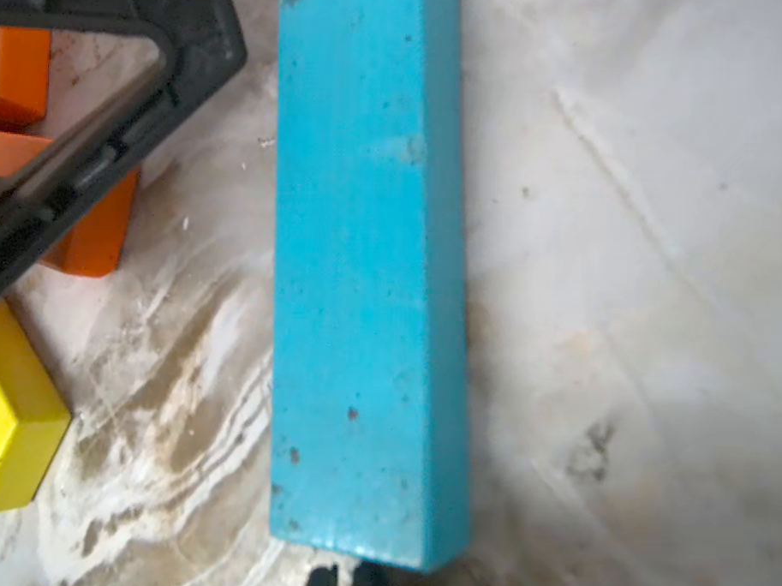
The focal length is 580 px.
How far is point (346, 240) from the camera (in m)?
0.089
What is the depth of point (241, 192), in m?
0.125
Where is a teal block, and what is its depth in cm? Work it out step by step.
Location: (368, 221)
Edge pixels: (277, 251), (463, 251)
Span in the image = 463 - 277 = 186 px
Actual span ≈ 3.0 cm
Distance from the camera = focal length · actual span / span in the image = 580 · 3.0 / 186 = 9.4 cm
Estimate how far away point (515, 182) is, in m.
0.092
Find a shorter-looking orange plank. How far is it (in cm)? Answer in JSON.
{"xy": [2, 86], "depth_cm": 16.3}
